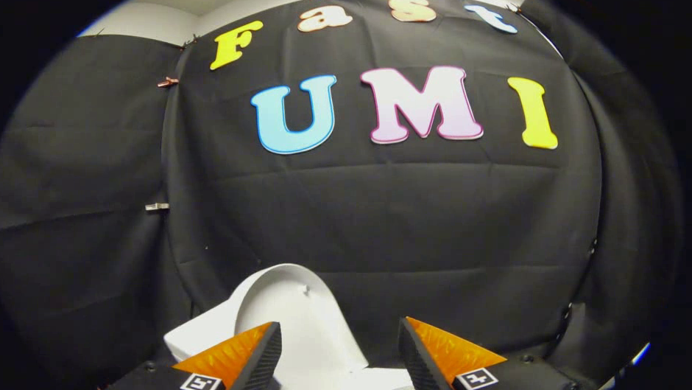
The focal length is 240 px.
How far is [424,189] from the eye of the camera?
67.0 cm

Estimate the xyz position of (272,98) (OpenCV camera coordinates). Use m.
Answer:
(-0.248, -0.393, 0.734)

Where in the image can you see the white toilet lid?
[296,315]

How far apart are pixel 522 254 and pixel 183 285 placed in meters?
1.430

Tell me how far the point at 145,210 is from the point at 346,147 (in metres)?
0.944

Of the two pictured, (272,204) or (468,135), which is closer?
(468,135)

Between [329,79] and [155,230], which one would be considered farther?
[155,230]

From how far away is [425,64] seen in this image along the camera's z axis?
62.9 cm

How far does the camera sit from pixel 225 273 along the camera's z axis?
85.7cm

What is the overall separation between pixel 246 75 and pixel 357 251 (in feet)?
2.816

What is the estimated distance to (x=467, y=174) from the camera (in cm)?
64.0

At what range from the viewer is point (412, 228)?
2.249 ft

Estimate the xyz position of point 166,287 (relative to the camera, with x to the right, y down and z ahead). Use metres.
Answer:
(-0.875, 0.479, 0.808)

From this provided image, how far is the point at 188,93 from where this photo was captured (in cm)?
82.7

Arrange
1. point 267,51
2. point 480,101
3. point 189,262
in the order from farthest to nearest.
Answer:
1. point 189,262
2. point 267,51
3. point 480,101

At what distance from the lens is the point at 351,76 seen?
0.680 meters

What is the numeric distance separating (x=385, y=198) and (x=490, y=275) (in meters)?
0.466

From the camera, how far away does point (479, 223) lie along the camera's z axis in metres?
0.640
